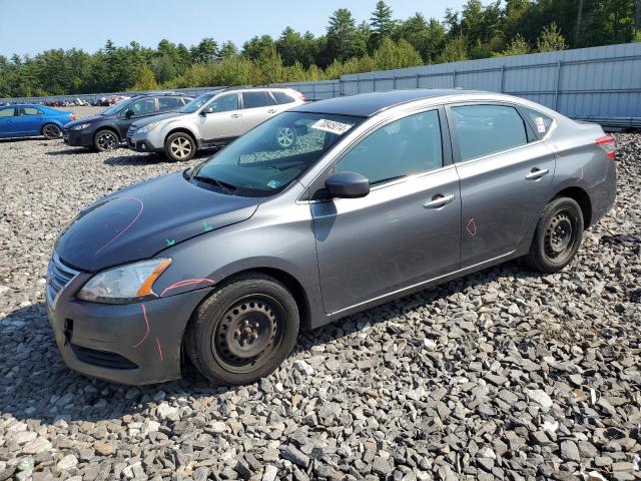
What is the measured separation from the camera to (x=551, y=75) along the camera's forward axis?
1641cm

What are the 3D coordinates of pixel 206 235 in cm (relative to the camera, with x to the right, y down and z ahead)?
(-68, -3, 316)

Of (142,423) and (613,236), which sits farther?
(613,236)

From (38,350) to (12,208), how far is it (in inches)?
232

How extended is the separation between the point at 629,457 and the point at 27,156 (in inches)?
696

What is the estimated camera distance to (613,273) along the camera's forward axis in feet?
15.7

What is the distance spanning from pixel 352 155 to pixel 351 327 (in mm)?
1339

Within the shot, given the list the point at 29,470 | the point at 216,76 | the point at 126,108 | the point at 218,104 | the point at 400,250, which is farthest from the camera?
the point at 216,76

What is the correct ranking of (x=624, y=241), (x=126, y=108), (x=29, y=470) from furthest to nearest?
(x=126, y=108), (x=624, y=241), (x=29, y=470)

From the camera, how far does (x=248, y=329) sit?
3301 mm

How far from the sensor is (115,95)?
59.7 meters

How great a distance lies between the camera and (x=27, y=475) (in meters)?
2.73

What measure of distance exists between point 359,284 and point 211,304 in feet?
3.50

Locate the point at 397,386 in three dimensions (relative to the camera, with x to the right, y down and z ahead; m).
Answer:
(0.49, 0.93, 3.37)

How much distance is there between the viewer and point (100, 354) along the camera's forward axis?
3.11 m

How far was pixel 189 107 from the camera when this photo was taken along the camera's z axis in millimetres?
13789

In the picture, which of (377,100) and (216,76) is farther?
(216,76)

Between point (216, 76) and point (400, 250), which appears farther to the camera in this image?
point (216, 76)

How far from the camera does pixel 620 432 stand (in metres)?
2.86

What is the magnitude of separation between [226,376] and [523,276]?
2923mm

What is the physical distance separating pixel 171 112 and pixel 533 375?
13111mm

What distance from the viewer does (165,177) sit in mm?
4441

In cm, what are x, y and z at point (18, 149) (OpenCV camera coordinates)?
(-1058, -318, 1848)
